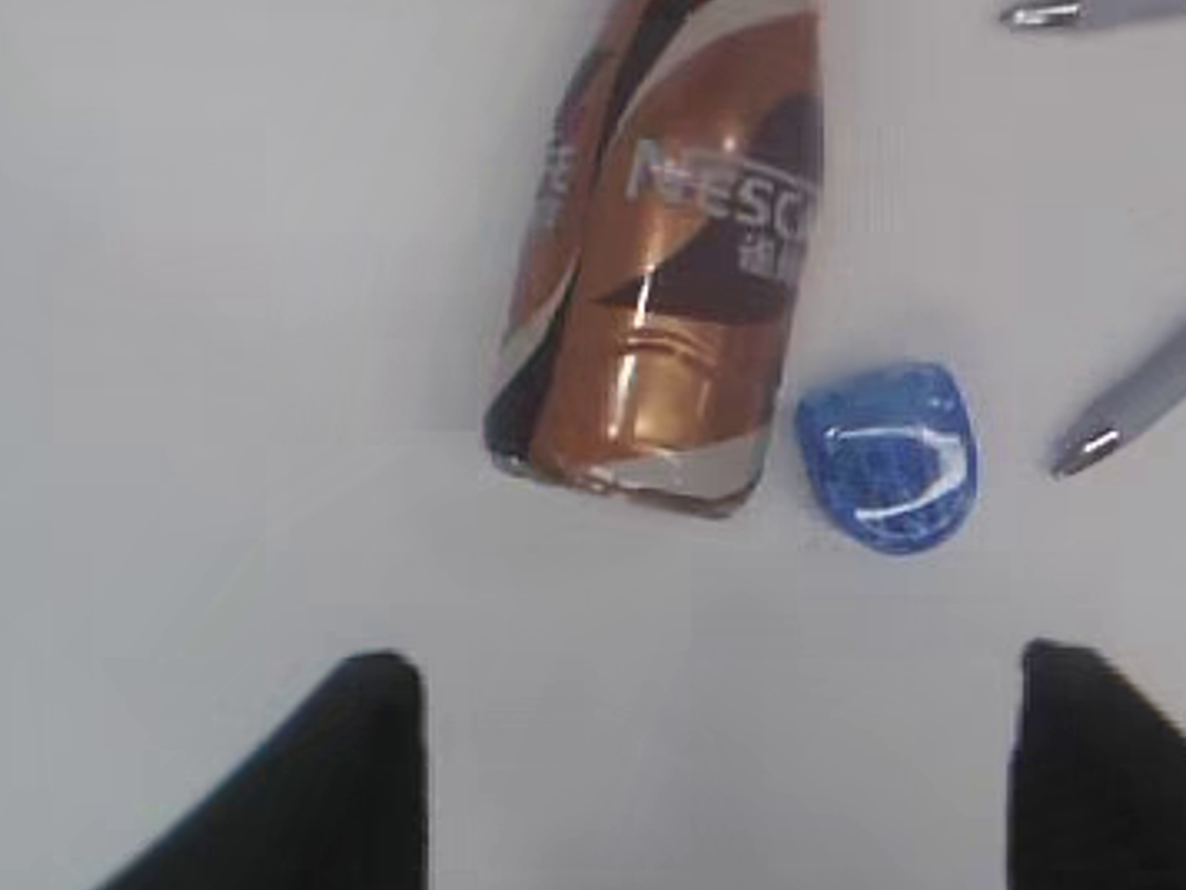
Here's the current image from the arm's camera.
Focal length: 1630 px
Q: Can I get the width of the blue pencil sharpener?
(A) 0.037 m (B) 0.023 m
A: A
Q: Find the depth of the blue pencil sharpener.
(A) 0.356 m (B) 0.177 m (C) 0.251 m (D) 0.124 m
A: A
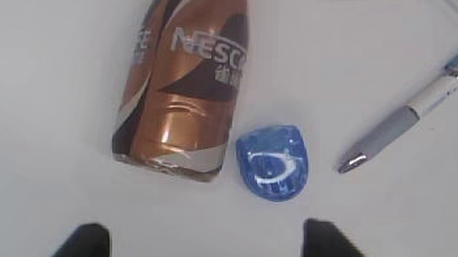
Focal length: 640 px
Q: Find the depth of the blue pencil sharpener.
(A) 0.200 m (B) 0.066 m (C) 0.347 m (D) 0.115 m
A: C
